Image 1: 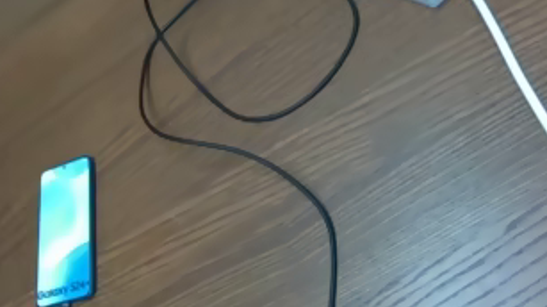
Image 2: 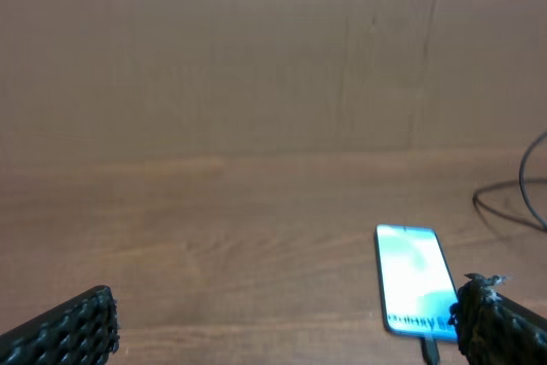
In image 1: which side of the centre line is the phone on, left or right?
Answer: left
